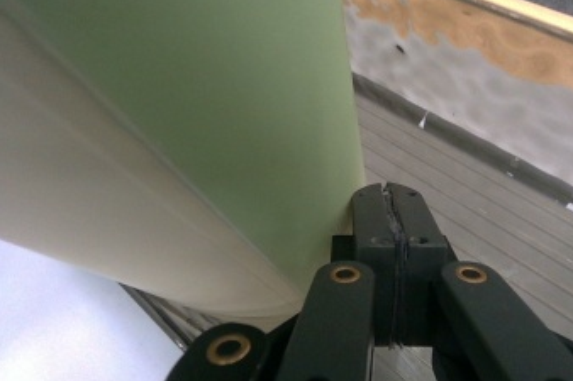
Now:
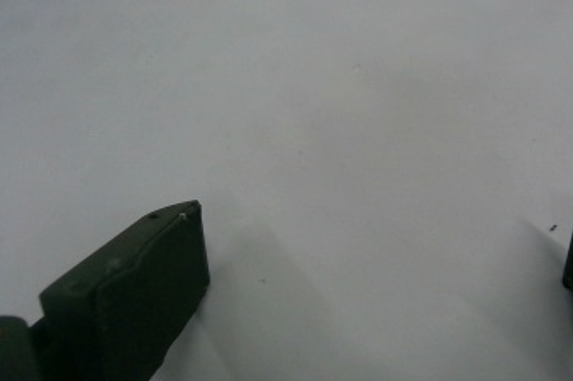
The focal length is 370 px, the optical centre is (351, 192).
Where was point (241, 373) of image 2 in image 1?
out of view
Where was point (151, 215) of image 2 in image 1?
on the gripper
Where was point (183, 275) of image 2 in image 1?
on the gripper
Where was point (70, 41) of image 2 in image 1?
out of view
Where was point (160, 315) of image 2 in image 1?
on the gripper
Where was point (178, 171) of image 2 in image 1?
out of view
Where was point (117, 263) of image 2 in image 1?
on the gripper
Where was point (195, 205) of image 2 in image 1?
on the gripper
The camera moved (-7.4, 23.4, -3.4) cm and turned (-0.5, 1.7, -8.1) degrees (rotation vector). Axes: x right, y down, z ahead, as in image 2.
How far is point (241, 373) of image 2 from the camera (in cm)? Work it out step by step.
Match in image 1: out of view, so can't triangulate
Depth ≈ 8.6 cm
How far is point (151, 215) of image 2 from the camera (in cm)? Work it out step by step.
Match in image 1: it moves with the camera, so can't triangulate
Depth ≈ 7.6 cm
